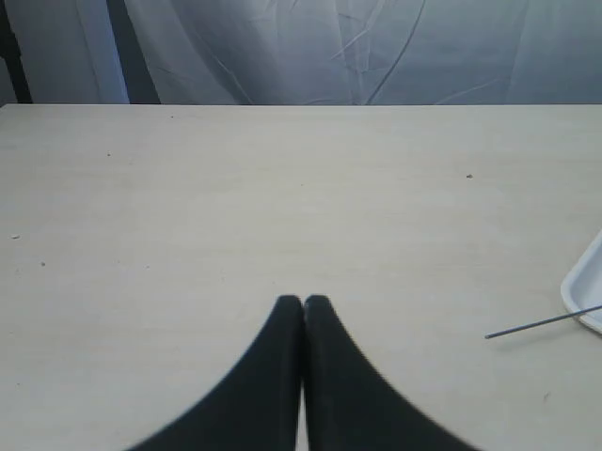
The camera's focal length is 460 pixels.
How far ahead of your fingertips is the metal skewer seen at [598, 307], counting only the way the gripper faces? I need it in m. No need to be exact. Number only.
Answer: 0.19
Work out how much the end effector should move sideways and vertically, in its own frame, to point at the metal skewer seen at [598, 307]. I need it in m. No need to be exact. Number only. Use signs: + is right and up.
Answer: (0.21, -0.12)
